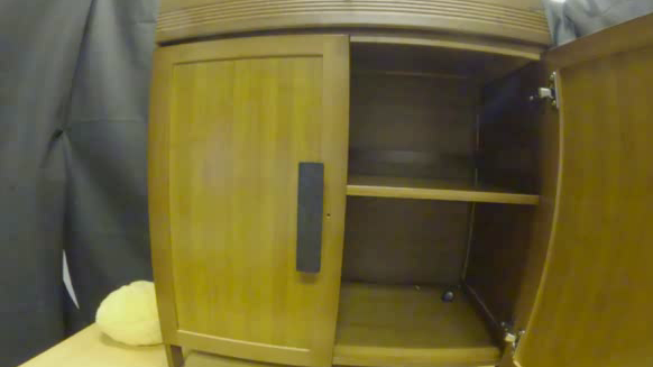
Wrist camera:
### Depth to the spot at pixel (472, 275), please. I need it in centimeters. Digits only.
36.9

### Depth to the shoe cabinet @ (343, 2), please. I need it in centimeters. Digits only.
21.8

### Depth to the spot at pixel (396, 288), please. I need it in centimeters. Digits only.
39.4

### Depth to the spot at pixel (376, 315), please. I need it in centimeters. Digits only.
32.2

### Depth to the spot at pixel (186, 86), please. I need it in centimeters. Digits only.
23.2

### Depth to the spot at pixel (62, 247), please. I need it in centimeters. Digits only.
49.8

